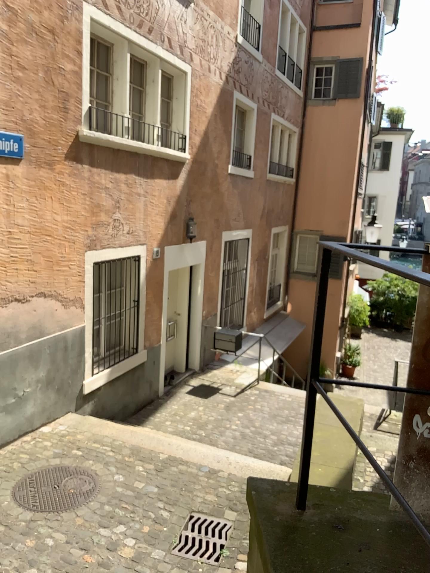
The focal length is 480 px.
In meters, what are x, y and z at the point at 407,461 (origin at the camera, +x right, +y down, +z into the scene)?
(0.65, 0.60, 1.62)

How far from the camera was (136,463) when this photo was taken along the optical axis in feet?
15.2

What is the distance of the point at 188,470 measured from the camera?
179 inches

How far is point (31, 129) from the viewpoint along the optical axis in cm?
453

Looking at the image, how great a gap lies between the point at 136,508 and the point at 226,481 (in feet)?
2.86

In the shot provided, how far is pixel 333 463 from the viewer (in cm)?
405

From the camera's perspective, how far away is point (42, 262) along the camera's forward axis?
4.90 m

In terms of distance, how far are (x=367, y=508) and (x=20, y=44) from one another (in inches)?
177

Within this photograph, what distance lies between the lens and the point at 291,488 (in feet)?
5.61

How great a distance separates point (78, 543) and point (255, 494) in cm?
237

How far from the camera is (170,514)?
12.7ft

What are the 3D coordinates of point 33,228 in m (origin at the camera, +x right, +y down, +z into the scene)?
(-1.80, -0.56, 4.74)

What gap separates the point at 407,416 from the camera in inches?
62.6

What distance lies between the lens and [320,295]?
4.98 feet

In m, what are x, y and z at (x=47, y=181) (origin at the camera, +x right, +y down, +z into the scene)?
(-1.70, -1.04, 4.82)
